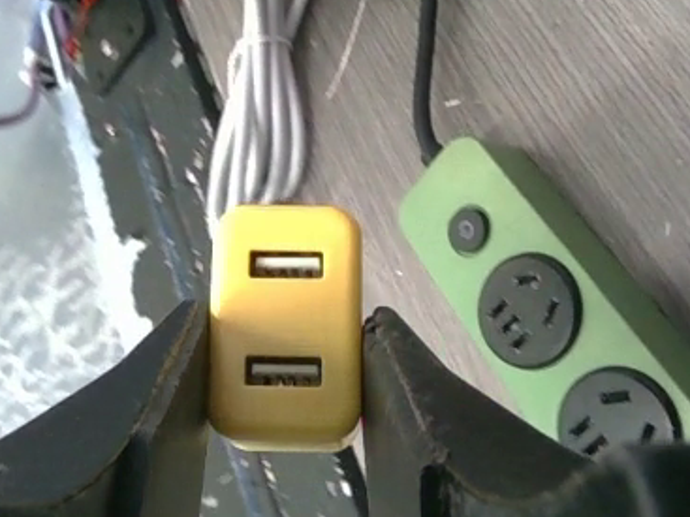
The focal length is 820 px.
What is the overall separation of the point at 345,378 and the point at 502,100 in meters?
0.202

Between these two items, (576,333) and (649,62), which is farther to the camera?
(649,62)

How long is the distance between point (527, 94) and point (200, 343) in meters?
0.211

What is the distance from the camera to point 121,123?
0.501 m

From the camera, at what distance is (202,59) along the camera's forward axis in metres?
0.468

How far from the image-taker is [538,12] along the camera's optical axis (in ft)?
0.980

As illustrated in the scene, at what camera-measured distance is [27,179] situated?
59.5cm

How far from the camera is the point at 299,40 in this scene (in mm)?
394

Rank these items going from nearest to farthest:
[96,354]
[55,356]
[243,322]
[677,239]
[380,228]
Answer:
[243,322], [677,239], [380,228], [96,354], [55,356]

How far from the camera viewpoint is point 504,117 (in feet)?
1.004

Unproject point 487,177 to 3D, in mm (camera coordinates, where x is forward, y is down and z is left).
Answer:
(274, -27, -47)

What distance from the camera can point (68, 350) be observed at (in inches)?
20.53

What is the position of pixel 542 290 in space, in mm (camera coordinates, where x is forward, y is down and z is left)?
(254, 10, -60)

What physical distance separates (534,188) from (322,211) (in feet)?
0.501

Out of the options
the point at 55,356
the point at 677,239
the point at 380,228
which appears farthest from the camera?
the point at 55,356

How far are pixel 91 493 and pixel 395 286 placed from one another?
0.276m

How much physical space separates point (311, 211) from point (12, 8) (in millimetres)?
616

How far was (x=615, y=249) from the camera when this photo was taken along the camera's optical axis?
0.893 ft

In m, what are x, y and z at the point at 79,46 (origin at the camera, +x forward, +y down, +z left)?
(0.540, -0.145, 0.182)

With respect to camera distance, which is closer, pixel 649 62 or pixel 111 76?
pixel 649 62

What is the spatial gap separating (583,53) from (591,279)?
87 millimetres

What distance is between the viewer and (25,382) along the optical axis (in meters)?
0.562

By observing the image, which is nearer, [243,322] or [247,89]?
[243,322]
